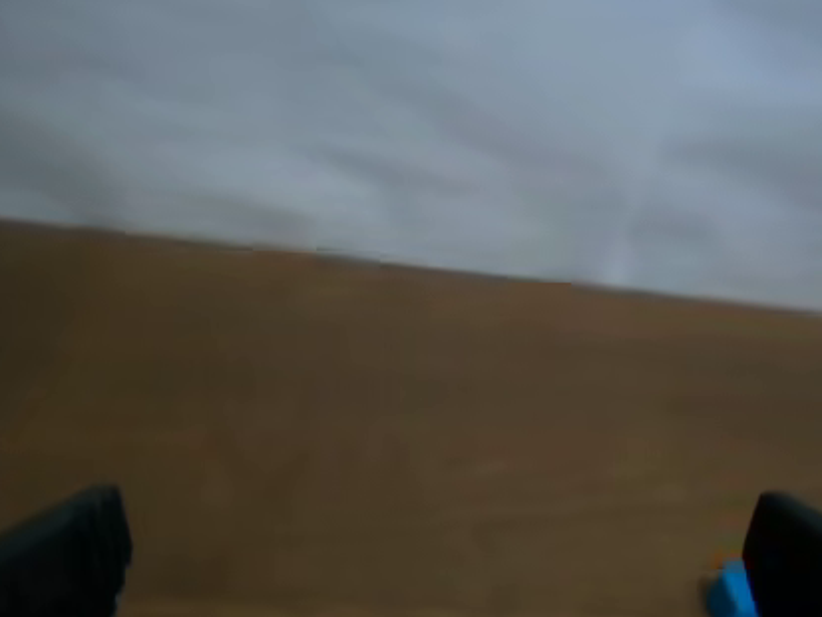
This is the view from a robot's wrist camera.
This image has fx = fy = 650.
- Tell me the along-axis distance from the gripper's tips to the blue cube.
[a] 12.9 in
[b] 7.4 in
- [b] 7.4 in
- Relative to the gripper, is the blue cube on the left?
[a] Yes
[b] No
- [b] No
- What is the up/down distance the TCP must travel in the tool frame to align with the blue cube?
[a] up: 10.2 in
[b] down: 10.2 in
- [b] down: 10.2 in
